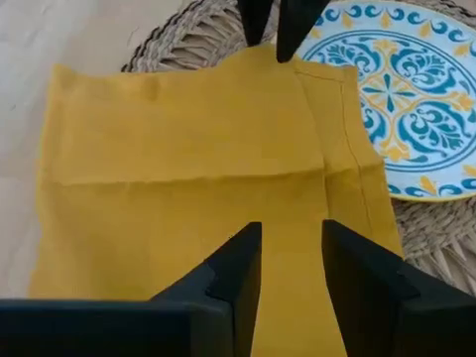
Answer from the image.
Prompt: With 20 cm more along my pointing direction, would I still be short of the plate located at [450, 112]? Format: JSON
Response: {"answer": false}

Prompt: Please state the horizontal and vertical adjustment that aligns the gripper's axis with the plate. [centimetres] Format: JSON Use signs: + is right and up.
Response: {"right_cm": 13.1, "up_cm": 2.2}

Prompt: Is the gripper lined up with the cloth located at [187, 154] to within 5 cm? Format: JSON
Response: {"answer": false}

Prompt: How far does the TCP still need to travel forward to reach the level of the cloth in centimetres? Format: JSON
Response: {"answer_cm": 12.3}

